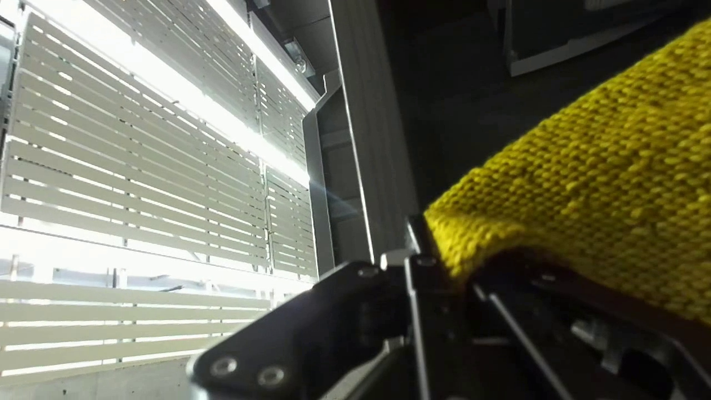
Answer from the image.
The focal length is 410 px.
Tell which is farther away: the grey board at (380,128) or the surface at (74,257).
the surface at (74,257)
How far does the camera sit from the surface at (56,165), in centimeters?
301.7 cm
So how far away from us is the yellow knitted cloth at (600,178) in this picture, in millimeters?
126 mm
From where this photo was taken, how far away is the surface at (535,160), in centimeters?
13.5 cm
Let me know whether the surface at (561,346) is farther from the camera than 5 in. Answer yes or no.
no
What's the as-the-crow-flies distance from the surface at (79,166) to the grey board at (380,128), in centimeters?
368.4 cm
